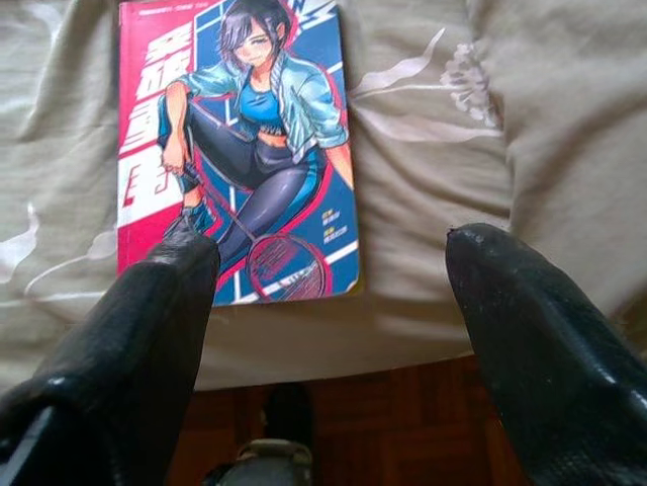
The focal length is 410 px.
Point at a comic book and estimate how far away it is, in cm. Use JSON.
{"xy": [235, 152], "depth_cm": 25.4}
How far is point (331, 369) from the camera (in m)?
0.26
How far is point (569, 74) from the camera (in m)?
0.20
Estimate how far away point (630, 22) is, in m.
0.18
